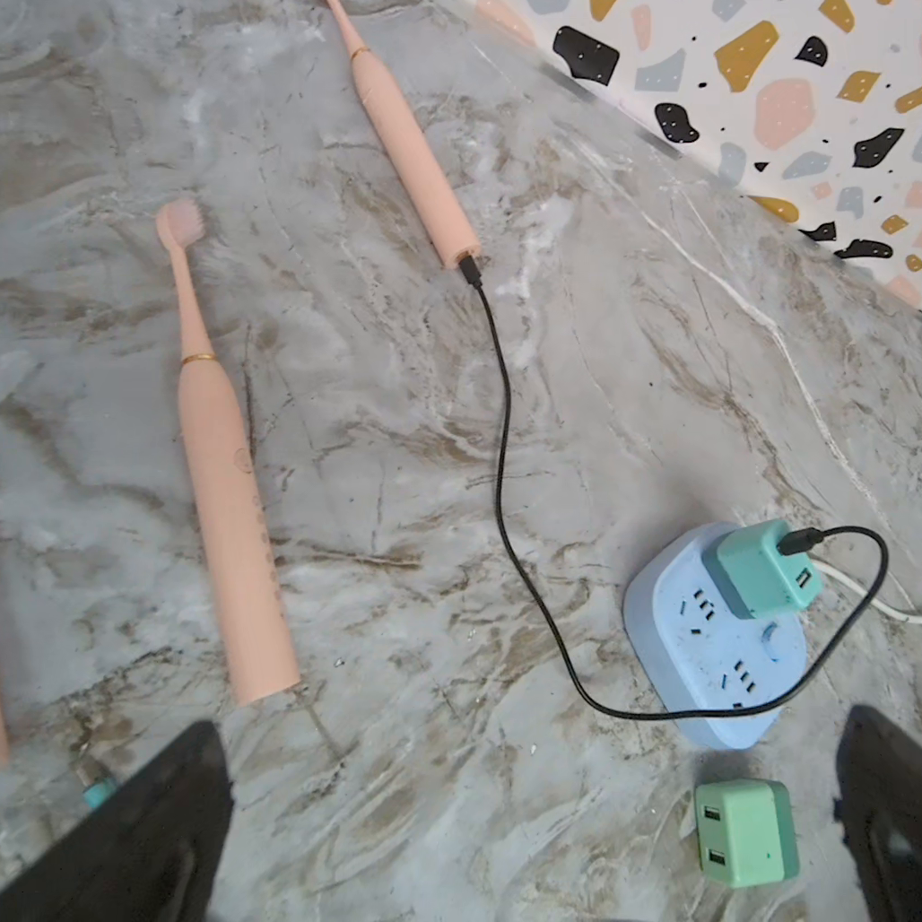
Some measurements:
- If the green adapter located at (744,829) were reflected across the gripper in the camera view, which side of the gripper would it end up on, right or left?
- left
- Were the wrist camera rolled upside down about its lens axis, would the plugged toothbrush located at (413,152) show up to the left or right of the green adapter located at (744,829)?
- right
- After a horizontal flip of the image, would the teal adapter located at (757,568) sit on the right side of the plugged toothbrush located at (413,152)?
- no
